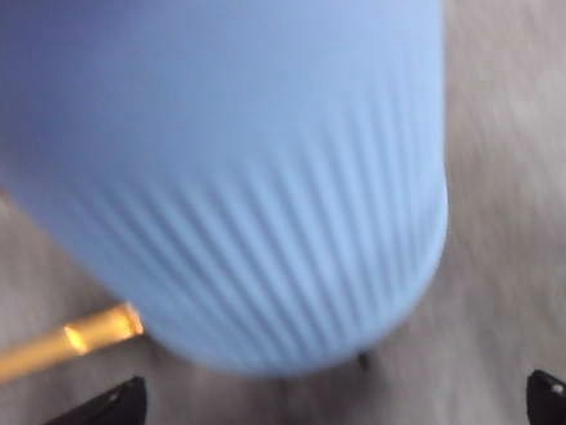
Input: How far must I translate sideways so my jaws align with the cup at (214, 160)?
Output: 1.5 cm to the left
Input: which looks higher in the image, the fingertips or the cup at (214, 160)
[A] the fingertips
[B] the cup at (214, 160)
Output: B
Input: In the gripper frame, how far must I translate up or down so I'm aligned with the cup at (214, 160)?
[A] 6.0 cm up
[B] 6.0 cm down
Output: A
